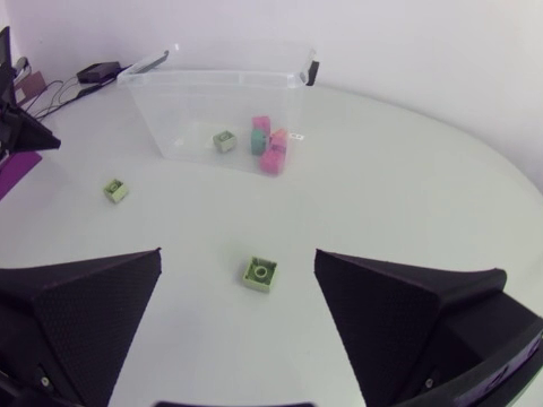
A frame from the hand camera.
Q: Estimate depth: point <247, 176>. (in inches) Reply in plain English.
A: Estimated at 16.1 in.
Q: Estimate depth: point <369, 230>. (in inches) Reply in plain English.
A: Estimated at 13.3 in.
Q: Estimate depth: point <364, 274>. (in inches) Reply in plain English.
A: Estimated at 2.9 in.
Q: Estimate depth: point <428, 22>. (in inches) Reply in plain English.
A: Estimated at 15.7 in.
